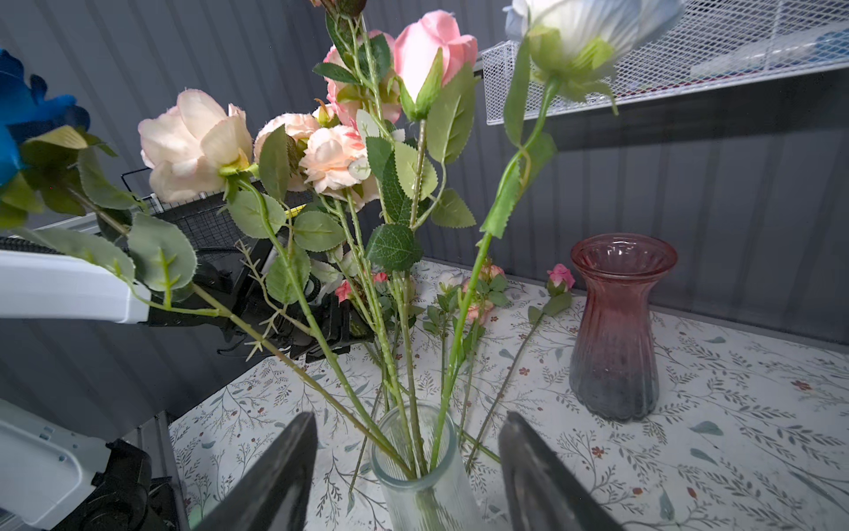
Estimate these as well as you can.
Turn the picture a quarter turn clockwise: would the pink fabric rose at pixel column 434, row 34 be above or below the dark purple vase?

above

If the pink fabric rose at pixel column 434, row 34 and the dark purple vase were packed in a box in reverse order from how the photo shows them, which side would the pink fabric rose at pixel column 434, row 34 be on, left or right?

right

Were the photo printed and hung upside down on a wall, which of the pink fabric rose at pixel column 434, row 34 or the dark purple vase would be seen nearer the floor?

the pink fabric rose

